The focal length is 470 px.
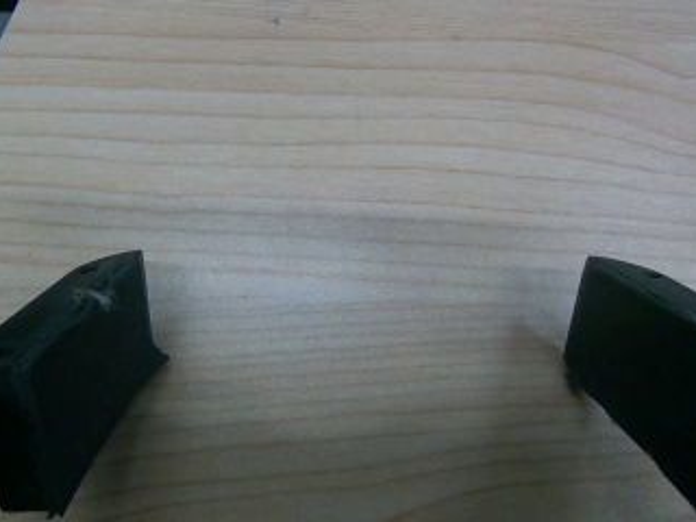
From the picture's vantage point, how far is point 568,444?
0.096m

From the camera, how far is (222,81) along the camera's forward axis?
13.2 cm

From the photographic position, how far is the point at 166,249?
0.109 meters

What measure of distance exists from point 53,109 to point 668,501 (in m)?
0.169

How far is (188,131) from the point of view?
12.3cm

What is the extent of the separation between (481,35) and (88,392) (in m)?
0.142

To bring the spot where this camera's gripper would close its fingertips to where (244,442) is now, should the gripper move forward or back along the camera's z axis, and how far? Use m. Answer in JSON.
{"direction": "back", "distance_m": 0.022}

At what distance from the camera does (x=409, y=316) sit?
0.106m

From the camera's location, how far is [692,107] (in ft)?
0.451

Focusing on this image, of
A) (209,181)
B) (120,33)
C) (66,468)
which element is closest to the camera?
(66,468)

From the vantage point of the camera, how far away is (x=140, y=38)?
0.137 meters

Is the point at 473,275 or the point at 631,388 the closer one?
the point at 631,388

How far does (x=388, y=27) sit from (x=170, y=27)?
6.6cm

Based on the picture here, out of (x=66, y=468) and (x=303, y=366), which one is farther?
(x=303, y=366)

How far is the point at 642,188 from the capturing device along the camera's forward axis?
0.408 feet

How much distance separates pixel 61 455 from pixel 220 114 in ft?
0.303

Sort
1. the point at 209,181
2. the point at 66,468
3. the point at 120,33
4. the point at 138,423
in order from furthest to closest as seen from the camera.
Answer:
1. the point at 120,33
2. the point at 209,181
3. the point at 138,423
4. the point at 66,468

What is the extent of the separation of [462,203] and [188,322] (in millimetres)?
71

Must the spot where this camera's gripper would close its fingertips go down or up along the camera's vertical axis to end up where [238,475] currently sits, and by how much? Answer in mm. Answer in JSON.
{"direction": "down", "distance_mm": 34}

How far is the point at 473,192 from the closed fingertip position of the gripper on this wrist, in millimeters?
39

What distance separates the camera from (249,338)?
101mm

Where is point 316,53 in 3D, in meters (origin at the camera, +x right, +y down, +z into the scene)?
(-0.009, -0.061, 0.138)

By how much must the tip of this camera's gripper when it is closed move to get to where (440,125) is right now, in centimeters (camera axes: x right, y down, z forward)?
(2.3, -4.4, 1.5)

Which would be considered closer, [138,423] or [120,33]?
[138,423]

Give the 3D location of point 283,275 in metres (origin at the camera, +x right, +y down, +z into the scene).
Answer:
(-0.015, 0.003, 0.108)

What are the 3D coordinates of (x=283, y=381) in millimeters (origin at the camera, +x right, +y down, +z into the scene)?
(-13, 25, 98)

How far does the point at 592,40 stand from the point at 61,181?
15.7 cm
